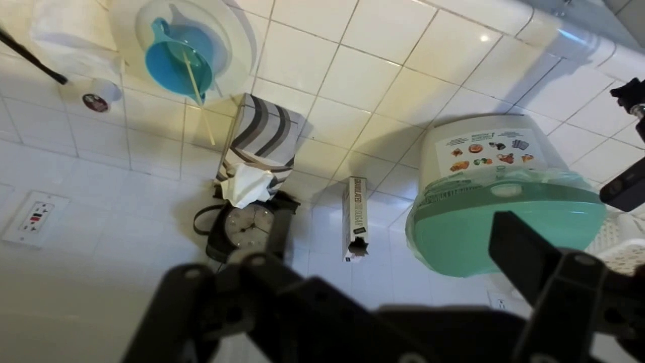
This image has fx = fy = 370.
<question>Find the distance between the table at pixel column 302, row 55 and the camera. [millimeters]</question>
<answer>It's about 602 mm away.</answer>
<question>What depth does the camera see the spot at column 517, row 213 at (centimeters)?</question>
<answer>Estimated at 54.2 cm.</answer>
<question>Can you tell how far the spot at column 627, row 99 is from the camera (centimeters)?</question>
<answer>The depth is 49.7 cm.</answer>
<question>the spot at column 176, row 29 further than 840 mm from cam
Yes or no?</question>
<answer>No</answer>
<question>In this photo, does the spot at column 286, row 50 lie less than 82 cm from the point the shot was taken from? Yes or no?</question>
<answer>Yes</answer>
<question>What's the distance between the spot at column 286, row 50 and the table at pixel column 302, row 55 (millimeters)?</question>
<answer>Close to 25 mm.</answer>
